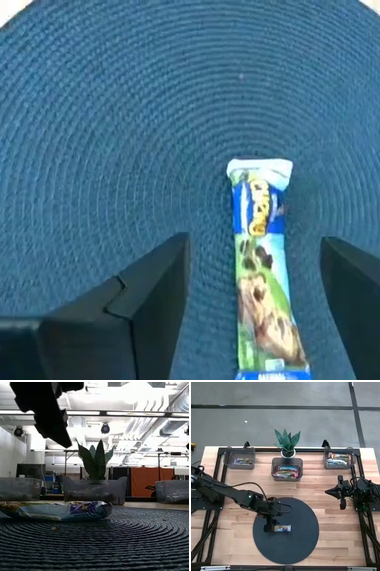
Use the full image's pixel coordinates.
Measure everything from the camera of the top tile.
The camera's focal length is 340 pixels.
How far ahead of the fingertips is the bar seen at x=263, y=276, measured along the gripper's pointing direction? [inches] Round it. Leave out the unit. 3
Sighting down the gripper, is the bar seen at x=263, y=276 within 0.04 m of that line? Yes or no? no
